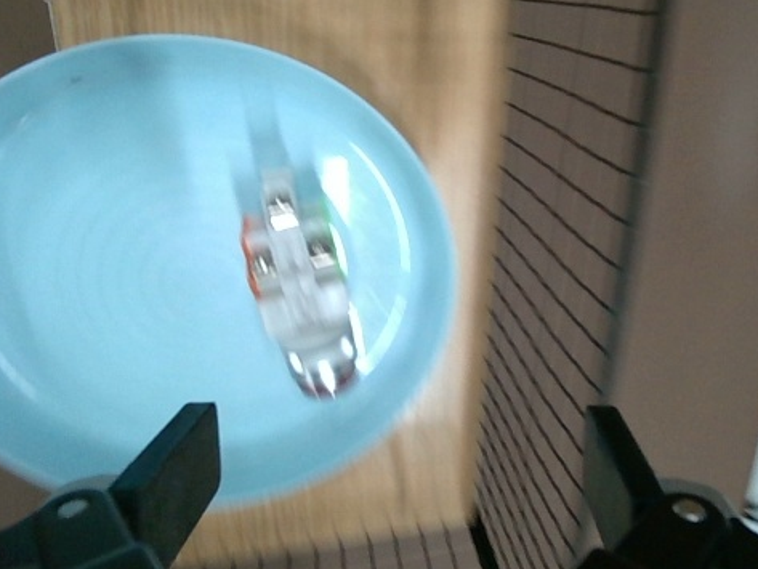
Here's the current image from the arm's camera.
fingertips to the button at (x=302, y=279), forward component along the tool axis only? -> 2.2 inches
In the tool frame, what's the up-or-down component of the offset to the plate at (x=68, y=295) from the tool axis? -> 1.0 inches up
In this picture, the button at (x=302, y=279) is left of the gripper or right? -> left
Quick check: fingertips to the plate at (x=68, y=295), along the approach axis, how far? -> 2.0 inches
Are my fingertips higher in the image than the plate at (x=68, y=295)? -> no
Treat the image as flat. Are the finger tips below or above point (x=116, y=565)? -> above
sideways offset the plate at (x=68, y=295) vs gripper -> 4.7 inches to the left
